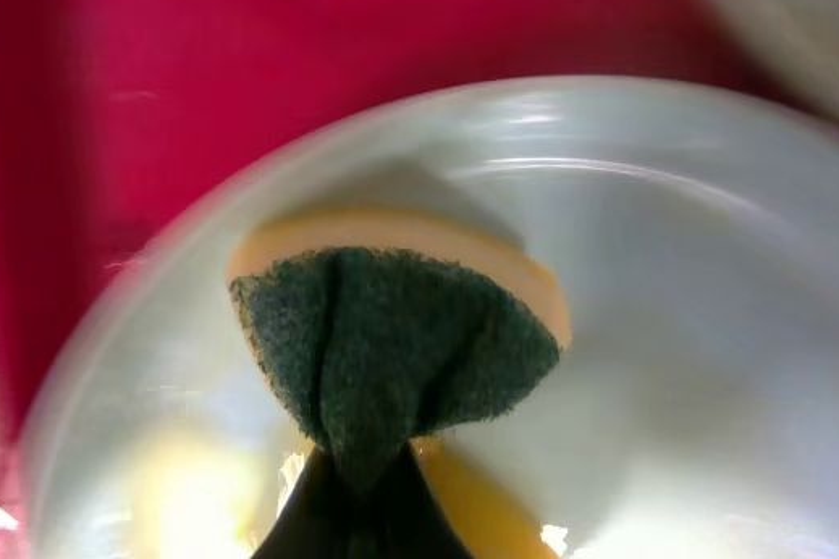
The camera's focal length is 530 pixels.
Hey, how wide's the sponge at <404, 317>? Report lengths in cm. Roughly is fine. 5cm
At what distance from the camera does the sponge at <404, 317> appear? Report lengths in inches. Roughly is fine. 4in
